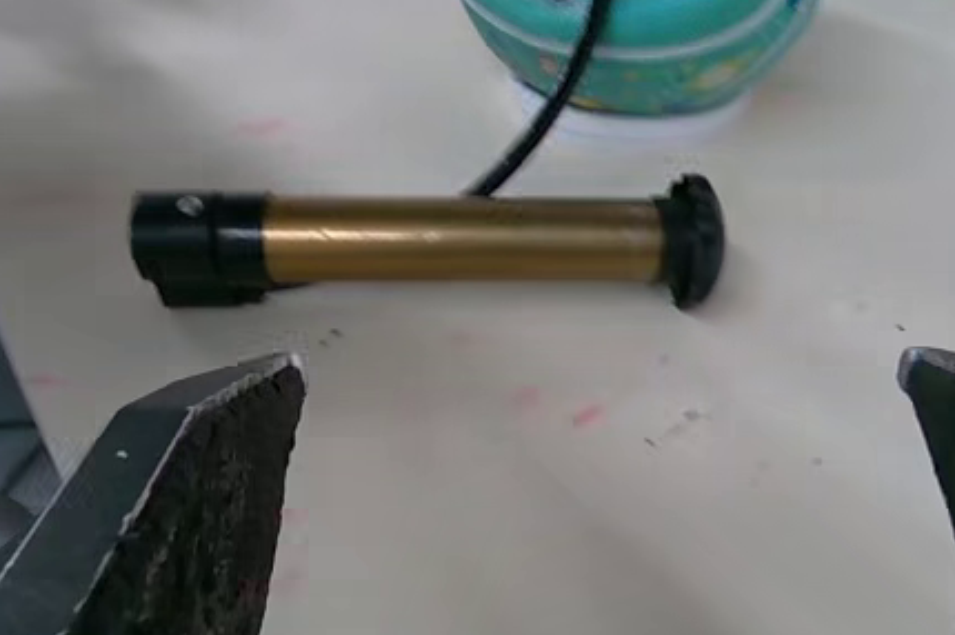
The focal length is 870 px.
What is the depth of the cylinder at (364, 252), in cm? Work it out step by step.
Real size: about 18.5 cm
Edge pixels: (137, 260), (723, 240)
Size in pixels = sqrt((723 - 137)^2 + (260 - 240)^2) = 586 px
Distance = focal length * real size / size in pixels = 870 * 18.5 / 586 = 27.5 cm
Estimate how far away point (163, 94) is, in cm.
42.8
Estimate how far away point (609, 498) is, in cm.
24.1
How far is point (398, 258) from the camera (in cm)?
27.6
